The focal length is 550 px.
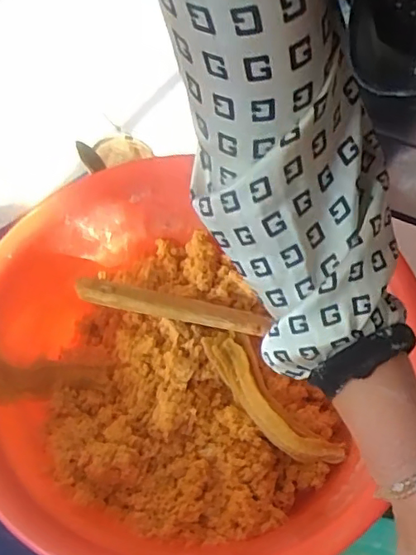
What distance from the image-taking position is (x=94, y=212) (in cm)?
61.7

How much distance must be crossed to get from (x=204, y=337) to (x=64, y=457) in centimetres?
18.6

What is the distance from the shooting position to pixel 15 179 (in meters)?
1.60

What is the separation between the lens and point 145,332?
0.60 m

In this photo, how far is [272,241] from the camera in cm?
34.7

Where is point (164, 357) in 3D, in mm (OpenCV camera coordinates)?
(-45, 87, 574)

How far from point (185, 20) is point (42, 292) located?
1.216 ft

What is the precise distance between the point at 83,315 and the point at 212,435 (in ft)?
0.69

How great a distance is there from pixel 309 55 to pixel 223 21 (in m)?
0.05

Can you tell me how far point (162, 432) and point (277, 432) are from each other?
11.6 centimetres

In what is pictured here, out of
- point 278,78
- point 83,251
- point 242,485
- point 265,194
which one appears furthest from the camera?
point 83,251

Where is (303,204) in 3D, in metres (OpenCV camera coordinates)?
(0.059, -0.041, 0.347)

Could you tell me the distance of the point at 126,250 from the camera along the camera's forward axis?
0.67 m

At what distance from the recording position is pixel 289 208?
13.52 inches

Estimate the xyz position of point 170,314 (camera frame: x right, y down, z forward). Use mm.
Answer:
(-37, 43, 578)

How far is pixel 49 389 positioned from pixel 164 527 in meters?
0.18

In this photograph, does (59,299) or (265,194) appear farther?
(59,299)

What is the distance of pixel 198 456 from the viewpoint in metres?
0.53

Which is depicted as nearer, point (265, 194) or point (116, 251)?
point (265, 194)

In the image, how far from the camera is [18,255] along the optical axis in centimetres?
57.3

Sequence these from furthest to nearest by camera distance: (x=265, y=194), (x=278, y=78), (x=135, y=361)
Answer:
(x=135, y=361), (x=265, y=194), (x=278, y=78)

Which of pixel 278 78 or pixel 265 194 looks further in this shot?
pixel 265 194

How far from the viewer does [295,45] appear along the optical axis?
0.966 ft
